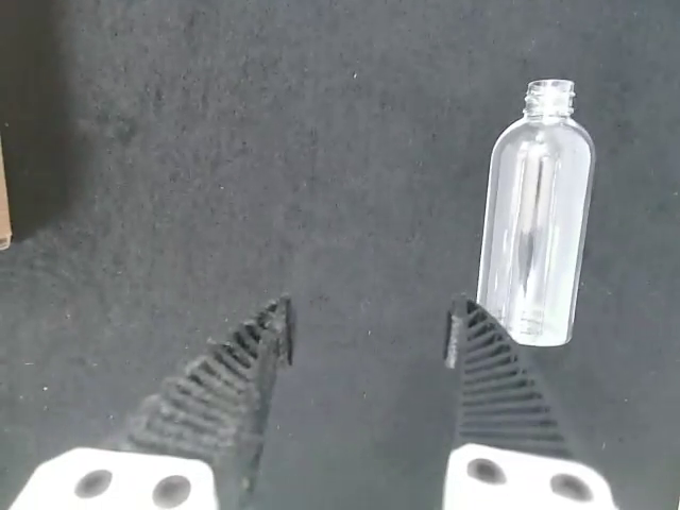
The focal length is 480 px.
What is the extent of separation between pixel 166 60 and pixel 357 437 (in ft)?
0.665

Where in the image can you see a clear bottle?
(534, 228)

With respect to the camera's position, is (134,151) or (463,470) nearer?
(463,470)

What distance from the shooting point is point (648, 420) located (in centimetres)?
25.9

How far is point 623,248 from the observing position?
0.789ft

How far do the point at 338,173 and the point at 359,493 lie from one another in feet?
0.550

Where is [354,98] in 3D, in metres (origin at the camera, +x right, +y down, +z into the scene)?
(0.010, -0.068, 0.219)

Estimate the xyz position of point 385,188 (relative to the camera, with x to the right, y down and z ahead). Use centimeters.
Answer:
(2.5, -2.9, 22.7)

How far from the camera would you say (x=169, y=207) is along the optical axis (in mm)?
222

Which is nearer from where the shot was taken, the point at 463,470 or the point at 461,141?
the point at 463,470

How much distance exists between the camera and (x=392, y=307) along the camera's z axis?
0.783 feet

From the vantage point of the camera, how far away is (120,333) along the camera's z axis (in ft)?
0.759

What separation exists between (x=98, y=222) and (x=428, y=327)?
16.5cm

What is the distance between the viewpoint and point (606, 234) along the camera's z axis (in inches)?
9.39

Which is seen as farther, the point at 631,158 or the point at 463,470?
the point at 631,158

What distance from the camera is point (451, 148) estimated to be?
0.226 m

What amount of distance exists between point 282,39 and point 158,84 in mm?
57

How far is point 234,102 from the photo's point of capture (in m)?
0.216
